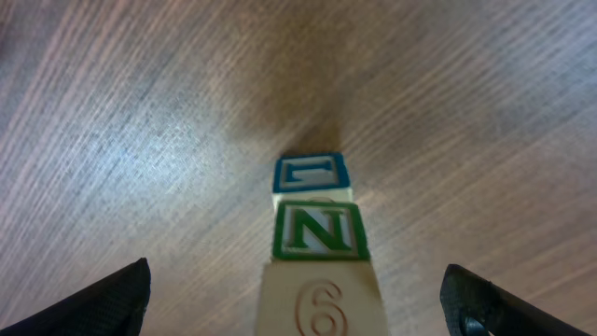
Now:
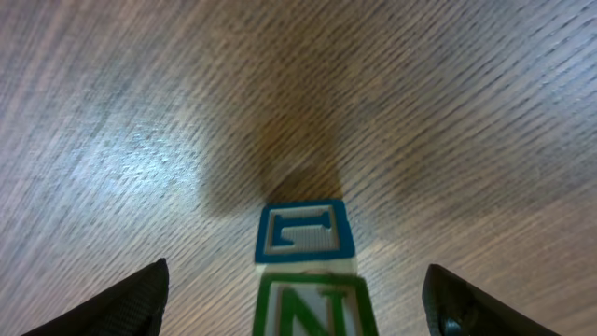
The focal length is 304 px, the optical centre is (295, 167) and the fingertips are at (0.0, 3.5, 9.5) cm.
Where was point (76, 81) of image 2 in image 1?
[130, 53]
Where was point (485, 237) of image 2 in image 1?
[458, 187]
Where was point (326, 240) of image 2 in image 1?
[328, 178]
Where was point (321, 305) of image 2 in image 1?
[324, 219]
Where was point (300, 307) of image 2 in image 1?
[308, 221]
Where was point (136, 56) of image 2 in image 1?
[180, 33]
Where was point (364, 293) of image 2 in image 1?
[356, 213]
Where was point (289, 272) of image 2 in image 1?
[299, 199]
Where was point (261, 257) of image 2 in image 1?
[277, 189]
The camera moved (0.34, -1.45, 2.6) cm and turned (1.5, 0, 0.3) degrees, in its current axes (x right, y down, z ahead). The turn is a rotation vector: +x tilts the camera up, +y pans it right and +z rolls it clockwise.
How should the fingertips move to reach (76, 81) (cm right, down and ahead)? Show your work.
In image 1: (130, 53)
Lens distortion: small
Without the rotation = (130, 53) rotated by (-1.5, 0, -0.3) degrees = (131, 63)
Shift in x = 131 − 76 = 55 px
Pixels from centre = 131 − 295 = -164 px
Depth = (focal length × move right − pixels from centre × move ahead) / shift = (304 × 0.34 − (-164) × 2.6) / 55 = (103.36 − (-426.4)) / 55 = 529.76 / 55 = 9.6 cm
Right of the camera ≈ -7.1 cm
Down from the camera ≈ -2.7 cm
Offset = (right, down, depth) − fingertips = (-7.1, -2.7, 9.6) − (0.0, 3.5, 9.5) = (-7.1, -6.2, 0.1) cm
If I closed now, would that point be between the fingertips? no
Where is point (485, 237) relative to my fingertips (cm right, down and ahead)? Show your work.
In image 1: (458, 187)
Lens distortion: small
Without the rotation = (458, 187) rotated by (-1.5, 0, -0.3) degrees = (458, 194)
Shift in y = 194 − 237 = -43 px
Pixels from centre = 194 − 167 = 27 px
Depth = (focal length × move down − pixels from centre × move ahead) / shift = (304 × (-1.45) − 27 × 2.6) / (-43) = (-440.8 − 70.2) / (-43) = -511 / (-43) = 11.9 cm
Right of the camera = (x − centre x) × depth / focal length = (485 − 295) × 11.9 / 304 = 7.4 cm
Down from the camera = (y − centre y) × depth / focal length = (237 − 167) × 11.9 / 304 = 2.7 cm
Offset = (right, down, depth) − fingertips = (7.4, 2.7, 11.9) − (0.0, 3.5, 9.5) = (7.4, -0.8, 2.4) cm
If I closed now, would that point be between the fingertips? no
